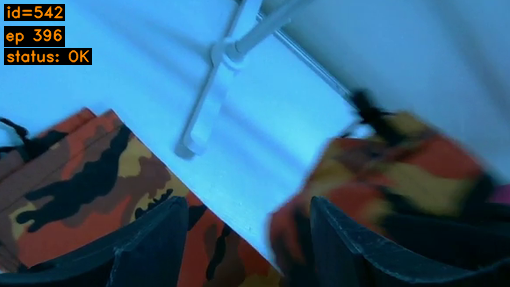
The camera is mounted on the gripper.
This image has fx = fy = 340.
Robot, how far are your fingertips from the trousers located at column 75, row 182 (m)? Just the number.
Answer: 0.316
